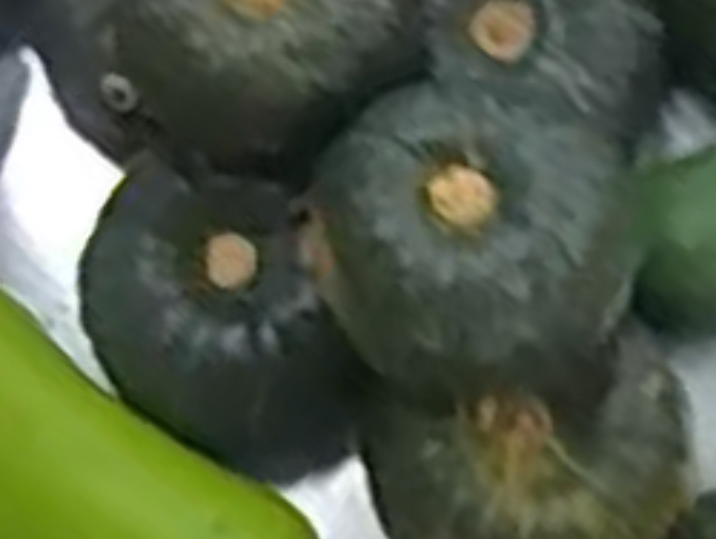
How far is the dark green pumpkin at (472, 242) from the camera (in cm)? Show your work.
Opposite edges: (319, 246), (638, 246)
Actual span ≈ 10.5 cm
Span in pixels = 638 − 319 = 319 px
Focal length ≈ 1890 px
Distance = focal length × actual span / span in pixels = 1890 × 10.5 / 319 = 62.2 cm
